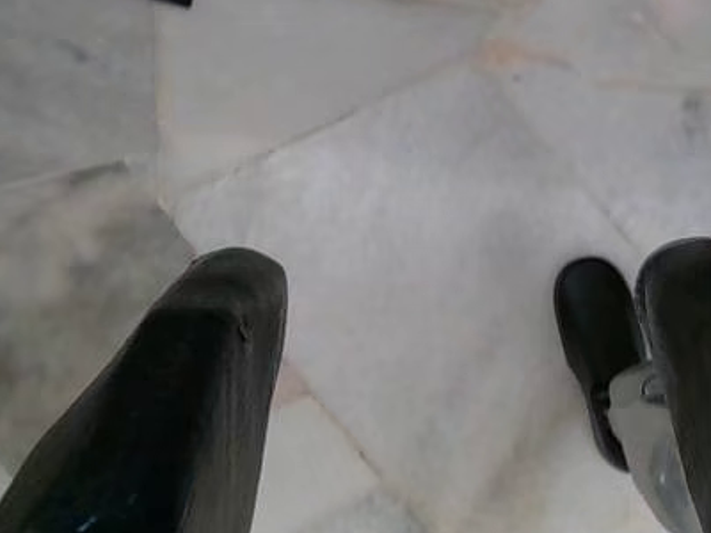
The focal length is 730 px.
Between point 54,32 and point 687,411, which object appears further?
point 54,32

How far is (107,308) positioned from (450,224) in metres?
0.344

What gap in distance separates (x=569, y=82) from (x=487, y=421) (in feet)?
1.040

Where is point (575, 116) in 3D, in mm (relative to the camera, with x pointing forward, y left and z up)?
(634, -199, 135)

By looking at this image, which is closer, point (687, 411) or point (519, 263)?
point (687, 411)

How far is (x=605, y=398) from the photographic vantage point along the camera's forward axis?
0.588 meters

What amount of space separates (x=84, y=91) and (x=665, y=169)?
554 millimetres

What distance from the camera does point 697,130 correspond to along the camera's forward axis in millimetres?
615

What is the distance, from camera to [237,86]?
69.1cm

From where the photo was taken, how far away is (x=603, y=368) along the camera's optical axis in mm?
590

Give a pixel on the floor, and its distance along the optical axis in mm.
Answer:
(429, 167), 660 mm

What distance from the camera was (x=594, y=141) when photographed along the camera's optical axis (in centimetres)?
63.2

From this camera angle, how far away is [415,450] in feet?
2.211

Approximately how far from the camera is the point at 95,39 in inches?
28.20

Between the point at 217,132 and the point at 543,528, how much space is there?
0.475 metres

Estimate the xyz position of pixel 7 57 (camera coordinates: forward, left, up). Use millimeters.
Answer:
(736, 340, 206)

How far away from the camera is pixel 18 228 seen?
745mm
